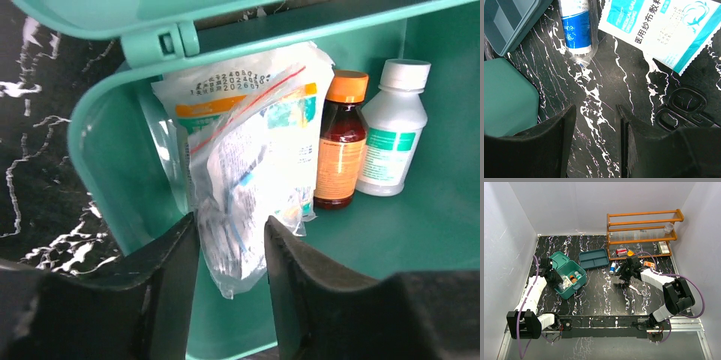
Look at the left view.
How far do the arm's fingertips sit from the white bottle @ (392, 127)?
About 0.141 metres.
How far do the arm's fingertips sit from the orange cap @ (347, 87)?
About 0.120 metres.
